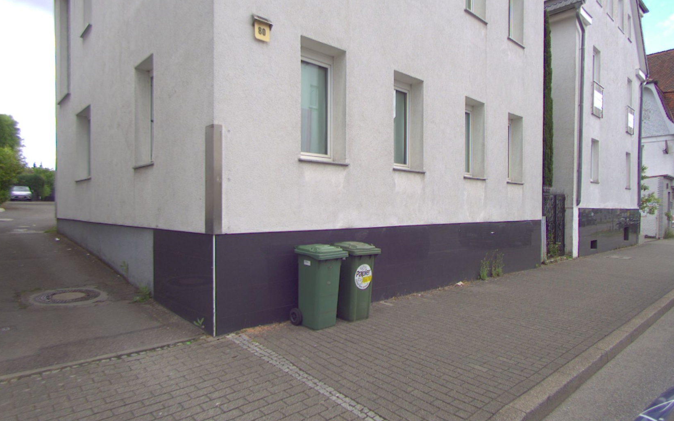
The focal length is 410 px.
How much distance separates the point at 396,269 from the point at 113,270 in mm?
4895

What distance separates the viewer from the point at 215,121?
13.9 feet

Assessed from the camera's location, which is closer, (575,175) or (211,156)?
(211,156)

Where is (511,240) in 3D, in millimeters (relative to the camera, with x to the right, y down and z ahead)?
(3824, 639, 9021)

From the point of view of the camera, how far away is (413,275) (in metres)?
6.57

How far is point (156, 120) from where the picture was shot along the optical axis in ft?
17.9

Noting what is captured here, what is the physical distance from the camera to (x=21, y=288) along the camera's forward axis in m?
5.65

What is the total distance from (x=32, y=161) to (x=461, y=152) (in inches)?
935

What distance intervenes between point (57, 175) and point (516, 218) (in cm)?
1184

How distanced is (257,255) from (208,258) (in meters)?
0.54

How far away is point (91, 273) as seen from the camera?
6664 millimetres

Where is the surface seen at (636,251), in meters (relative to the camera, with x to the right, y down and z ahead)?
(10.31, 1.36, 14.31)

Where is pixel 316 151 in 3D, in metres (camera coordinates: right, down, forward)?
(-0.27, -0.78, 5.54)

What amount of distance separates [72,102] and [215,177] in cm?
741

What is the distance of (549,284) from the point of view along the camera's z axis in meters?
7.69

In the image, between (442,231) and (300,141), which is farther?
(442,231)

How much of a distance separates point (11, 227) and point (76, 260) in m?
7.32

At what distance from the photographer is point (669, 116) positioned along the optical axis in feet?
80.5

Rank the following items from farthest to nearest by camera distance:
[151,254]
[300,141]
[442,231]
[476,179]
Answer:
[476,179] → [442,231] → [151,254] → [300,141]

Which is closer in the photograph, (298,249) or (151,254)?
(298,249)

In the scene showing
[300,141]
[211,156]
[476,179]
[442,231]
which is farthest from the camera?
[476,179]

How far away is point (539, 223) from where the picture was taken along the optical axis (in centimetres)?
1014

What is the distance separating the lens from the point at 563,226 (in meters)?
12.1
